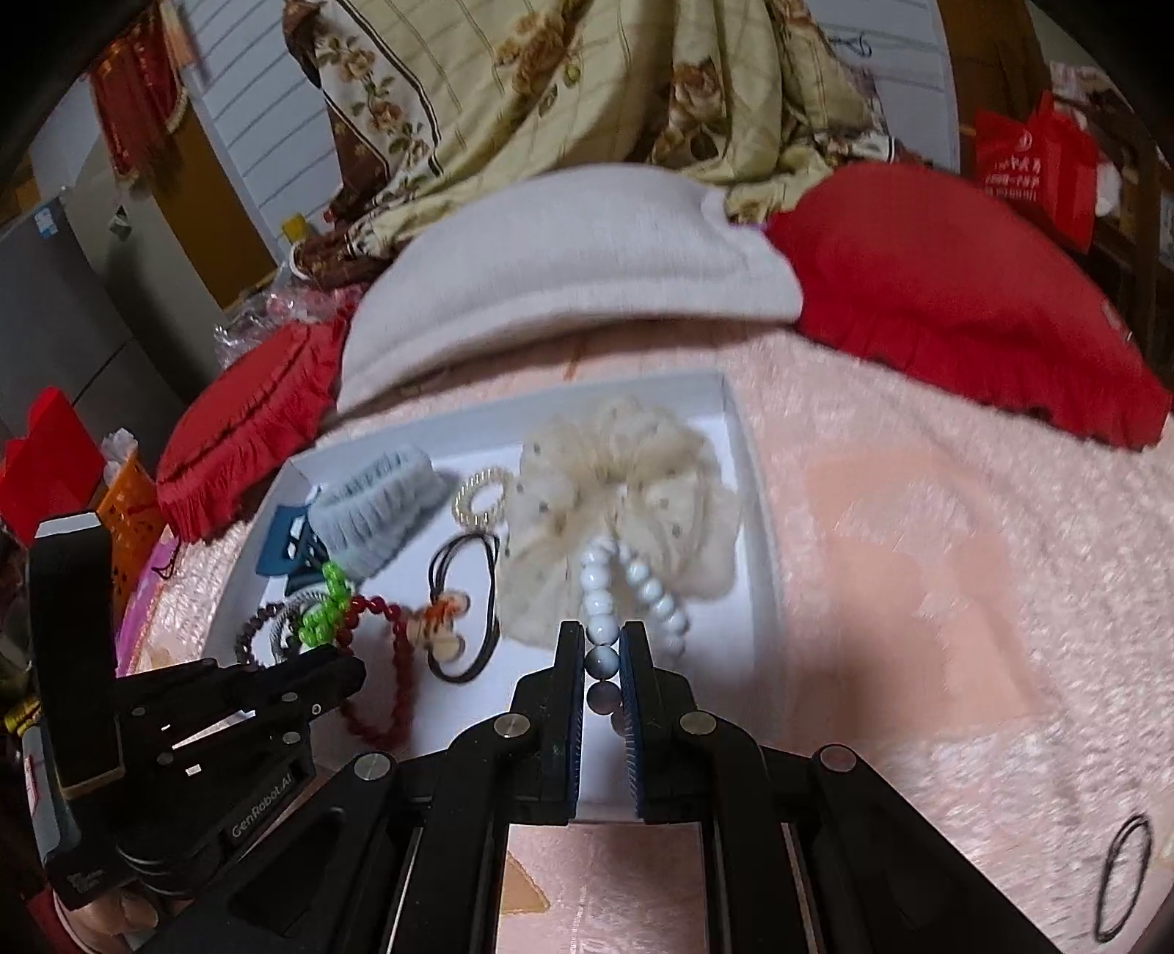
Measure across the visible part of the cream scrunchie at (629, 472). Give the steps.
True size: about 10.1 cm
Edges: (508, 544), (720, 482)
Size in the image = sqrt((720 - 508)^2 + (544 - 482)^2) = 221 px
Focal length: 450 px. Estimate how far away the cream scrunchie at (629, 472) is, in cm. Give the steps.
Distance = focal length * true size / size in the image = 450 * 10.1 / 221 = 20.6 cm
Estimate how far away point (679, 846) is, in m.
0.129
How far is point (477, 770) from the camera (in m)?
0.066
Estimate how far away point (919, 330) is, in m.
0.218
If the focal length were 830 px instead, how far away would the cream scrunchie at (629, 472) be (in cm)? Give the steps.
Distance = focal length * true size / size in the image = 830 * 10.1 / 221 = 37.9 cm
